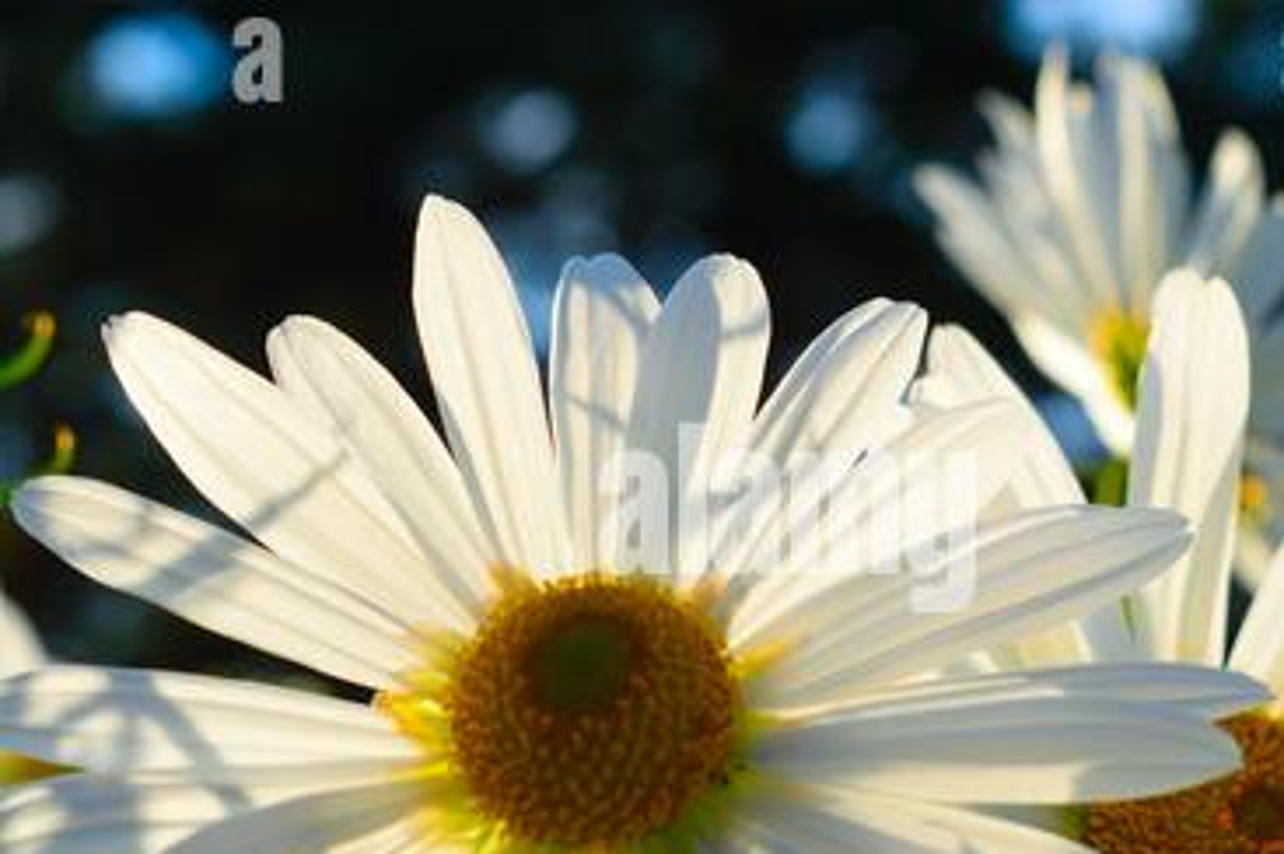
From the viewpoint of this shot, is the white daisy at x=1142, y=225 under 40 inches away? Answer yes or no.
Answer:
Yes.
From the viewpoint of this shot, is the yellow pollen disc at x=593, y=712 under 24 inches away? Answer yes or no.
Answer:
Yes.
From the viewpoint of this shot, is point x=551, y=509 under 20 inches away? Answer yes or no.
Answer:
Yes.
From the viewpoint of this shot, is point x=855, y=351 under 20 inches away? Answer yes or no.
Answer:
Yes.
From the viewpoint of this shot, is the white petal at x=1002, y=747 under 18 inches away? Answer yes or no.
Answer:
Yes.
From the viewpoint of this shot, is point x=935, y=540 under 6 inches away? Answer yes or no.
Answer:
No.
